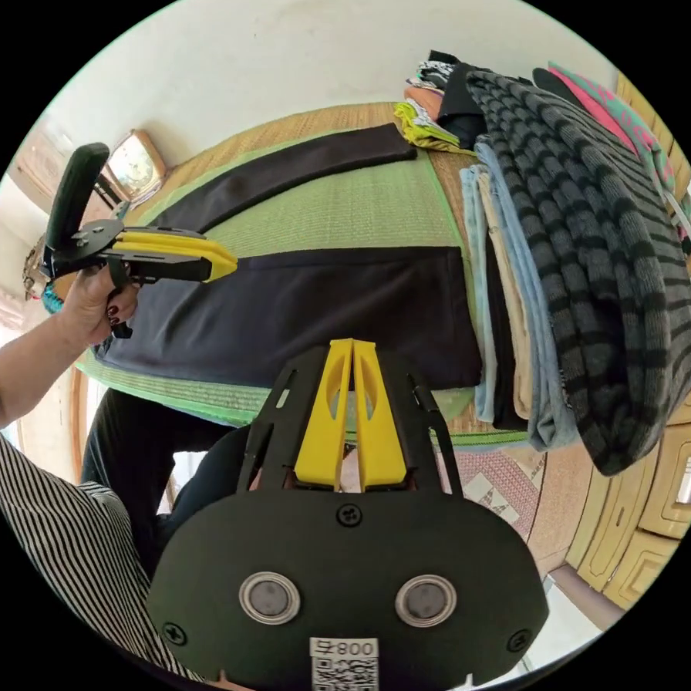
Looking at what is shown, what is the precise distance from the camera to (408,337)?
241 millimetres

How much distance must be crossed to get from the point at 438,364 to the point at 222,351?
287 millimetres

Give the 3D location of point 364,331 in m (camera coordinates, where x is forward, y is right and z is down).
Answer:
(0.250, 0.022, -0.017)

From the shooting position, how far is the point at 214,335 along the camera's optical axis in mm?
294

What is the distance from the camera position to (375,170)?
1.074 feet

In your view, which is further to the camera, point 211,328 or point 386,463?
point 211,328

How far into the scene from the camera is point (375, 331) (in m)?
0.248

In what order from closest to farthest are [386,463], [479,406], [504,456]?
[386,463]
[479,406]
[504,456]

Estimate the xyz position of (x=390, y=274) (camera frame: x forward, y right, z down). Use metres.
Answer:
(0.264, 0.057, -0.090)

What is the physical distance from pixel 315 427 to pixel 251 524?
0.126 ft

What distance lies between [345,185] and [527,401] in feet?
1.362

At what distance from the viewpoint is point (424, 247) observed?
0.269 metres

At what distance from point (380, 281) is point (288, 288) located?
12.4 centimetres

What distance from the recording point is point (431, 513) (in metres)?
0.042

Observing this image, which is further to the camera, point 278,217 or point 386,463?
point 278,217

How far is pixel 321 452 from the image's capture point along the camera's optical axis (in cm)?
6.5

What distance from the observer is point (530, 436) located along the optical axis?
138 millimetres

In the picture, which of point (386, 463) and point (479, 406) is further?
point (479, 406)

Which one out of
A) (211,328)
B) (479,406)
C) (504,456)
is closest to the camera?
(479,406)

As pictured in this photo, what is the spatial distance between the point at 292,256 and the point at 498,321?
29.0cm

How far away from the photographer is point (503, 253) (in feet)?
0.648

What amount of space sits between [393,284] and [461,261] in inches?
4.19

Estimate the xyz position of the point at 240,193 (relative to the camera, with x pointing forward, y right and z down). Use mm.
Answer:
(382, -235, -337)
